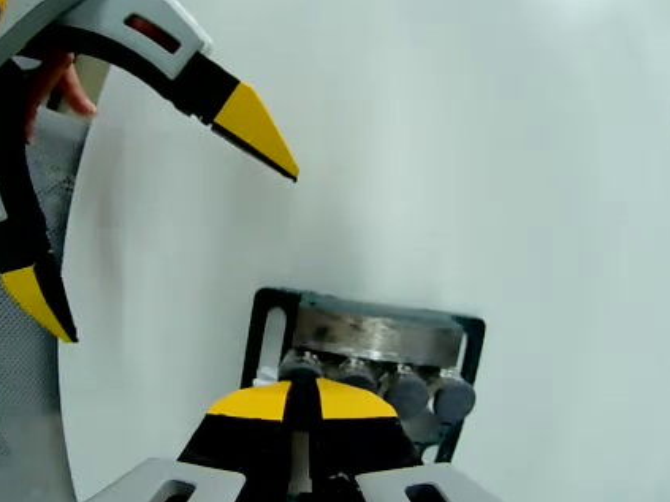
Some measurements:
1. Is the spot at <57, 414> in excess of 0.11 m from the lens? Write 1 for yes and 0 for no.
1
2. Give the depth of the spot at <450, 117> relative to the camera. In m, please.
0.204 m
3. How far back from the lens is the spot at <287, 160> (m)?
0.143 m
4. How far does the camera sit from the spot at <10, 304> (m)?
0.181 m
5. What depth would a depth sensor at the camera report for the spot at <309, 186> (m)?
0.201 m
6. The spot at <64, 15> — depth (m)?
0.073 m
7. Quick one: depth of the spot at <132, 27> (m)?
0.093 m
